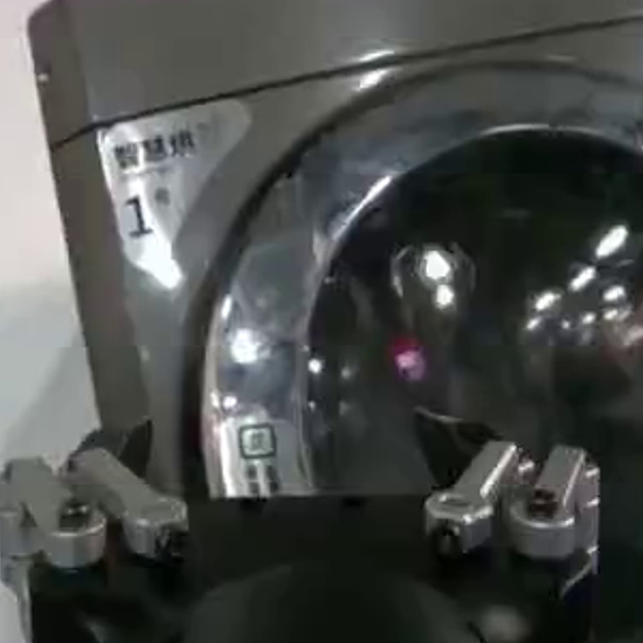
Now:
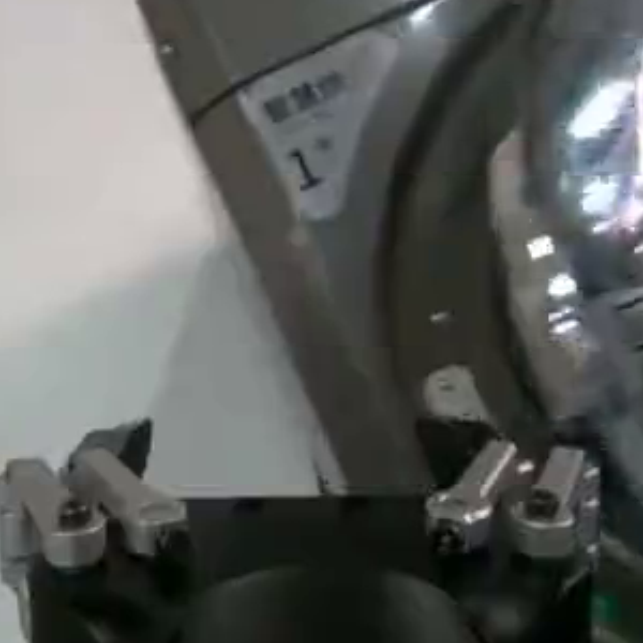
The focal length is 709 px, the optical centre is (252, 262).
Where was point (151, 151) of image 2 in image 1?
hidden
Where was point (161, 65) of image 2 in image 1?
[38, 91]
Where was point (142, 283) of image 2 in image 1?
[40, 293]
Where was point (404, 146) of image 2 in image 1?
[237, 214]
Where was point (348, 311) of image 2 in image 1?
[150, 359]
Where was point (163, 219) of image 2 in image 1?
hidden
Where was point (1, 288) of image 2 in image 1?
out of view
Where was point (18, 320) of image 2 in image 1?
out of view
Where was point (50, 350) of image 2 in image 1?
out of view
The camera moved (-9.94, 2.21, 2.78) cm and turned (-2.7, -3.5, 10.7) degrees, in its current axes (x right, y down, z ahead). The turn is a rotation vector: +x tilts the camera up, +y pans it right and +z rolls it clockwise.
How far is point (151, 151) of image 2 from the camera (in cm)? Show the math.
Match in image 1: hidden, so can't triangulate
Depth ≈ 137.6 cm
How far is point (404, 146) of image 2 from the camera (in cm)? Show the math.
Match in image 1: (237, 214)
Lens distortion: small
With the camera's turn undone = (237, 214) rotated by (2.7, 3.5, -10.7) degrees = (268, 180)
Shift in x = 268 - 404 = -136 px
Pixels from centre = 268 - 252 = 16 px
Depth = (focal length · move right - pixels from centre · move ahead) / shift = (709 · (-9.94) - 16 · 2.78) / (-136) = (-7047.46 - 44.48) / (-136) = -7091.94 / (-136) = 52.1 cm
